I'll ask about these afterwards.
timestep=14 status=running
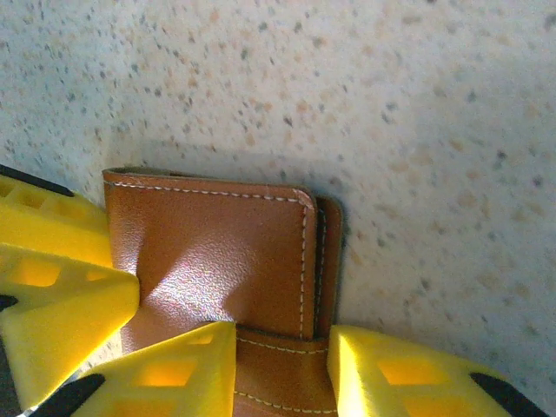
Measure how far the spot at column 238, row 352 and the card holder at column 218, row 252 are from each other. 2.9 centimeters
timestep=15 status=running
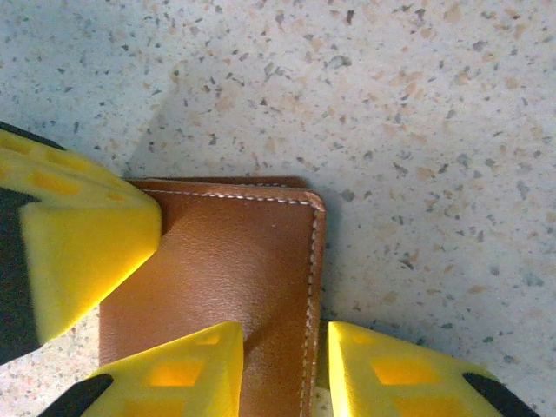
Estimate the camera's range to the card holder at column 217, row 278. 10.1 centimeters
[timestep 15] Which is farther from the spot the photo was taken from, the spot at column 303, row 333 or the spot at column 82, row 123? The spot at column 82, row 123
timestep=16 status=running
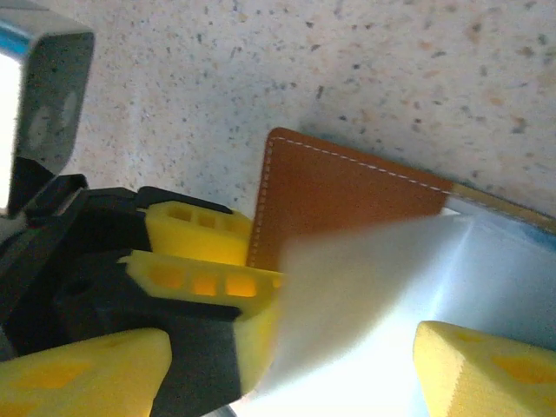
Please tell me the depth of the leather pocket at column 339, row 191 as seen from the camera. 10.7 centimeters
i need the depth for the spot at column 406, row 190 9.5 centimeters
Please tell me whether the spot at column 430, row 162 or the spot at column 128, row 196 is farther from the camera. The spot at column 128, row 196
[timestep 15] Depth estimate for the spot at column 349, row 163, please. 9.5 centimeters
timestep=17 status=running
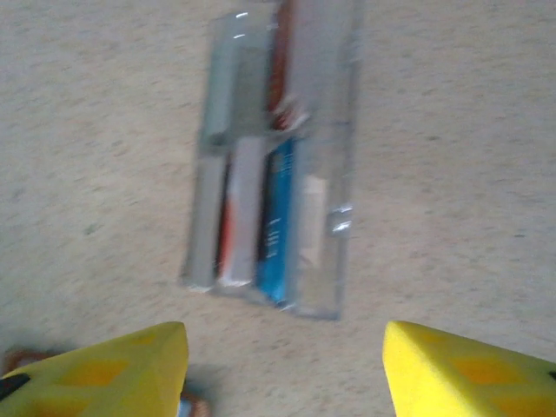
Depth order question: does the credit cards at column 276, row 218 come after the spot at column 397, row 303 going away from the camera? No
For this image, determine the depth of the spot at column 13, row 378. 6.4 centimeters
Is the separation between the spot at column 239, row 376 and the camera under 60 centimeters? Yes
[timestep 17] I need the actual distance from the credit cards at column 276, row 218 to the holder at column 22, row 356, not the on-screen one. 22.6 centimeters
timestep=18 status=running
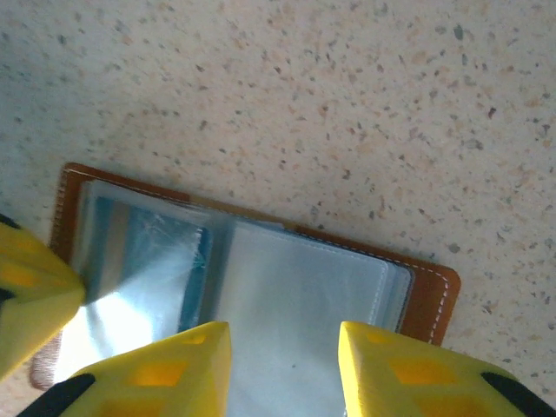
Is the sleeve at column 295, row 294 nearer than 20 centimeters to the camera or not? Yes
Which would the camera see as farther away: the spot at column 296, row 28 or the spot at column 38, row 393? The spot at column 38, row 393
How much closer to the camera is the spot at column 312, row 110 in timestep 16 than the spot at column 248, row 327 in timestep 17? 13.9 centimeters
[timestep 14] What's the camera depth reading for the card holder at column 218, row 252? 9.3 centimeters
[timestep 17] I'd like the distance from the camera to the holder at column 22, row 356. 25.2 centimeters
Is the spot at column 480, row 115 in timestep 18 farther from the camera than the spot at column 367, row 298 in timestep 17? No
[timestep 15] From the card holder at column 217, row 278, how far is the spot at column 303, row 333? 2.9 centimeters
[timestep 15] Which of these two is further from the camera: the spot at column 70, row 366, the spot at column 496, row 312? The spot at column 70, row 366
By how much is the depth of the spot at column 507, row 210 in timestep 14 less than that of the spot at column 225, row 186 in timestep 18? 6.4 centimeters
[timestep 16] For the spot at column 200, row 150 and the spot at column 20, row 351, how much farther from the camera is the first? 9.1 centimeters
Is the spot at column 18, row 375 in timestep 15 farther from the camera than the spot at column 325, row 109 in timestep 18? Yes
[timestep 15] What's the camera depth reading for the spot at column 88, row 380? 6.3 centimeters
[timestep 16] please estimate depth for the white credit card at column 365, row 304 11.2 centimeters
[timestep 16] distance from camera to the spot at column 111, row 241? 12.5 centimeters
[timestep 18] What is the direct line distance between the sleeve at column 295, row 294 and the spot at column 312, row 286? 0.7 centimeters
